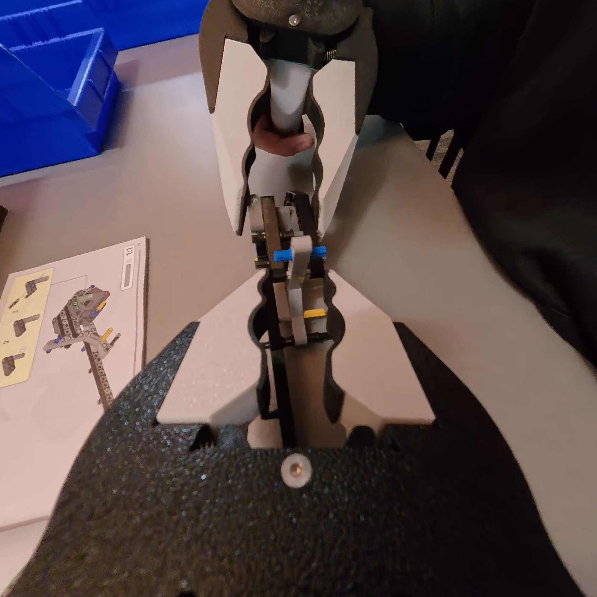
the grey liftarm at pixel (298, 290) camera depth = 14.9cm
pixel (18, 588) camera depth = 4.0cm
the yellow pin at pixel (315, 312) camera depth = 16.1cm
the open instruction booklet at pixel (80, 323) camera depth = 19.6cm
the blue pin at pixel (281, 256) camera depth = 12.6cm
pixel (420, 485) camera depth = 4.8cm
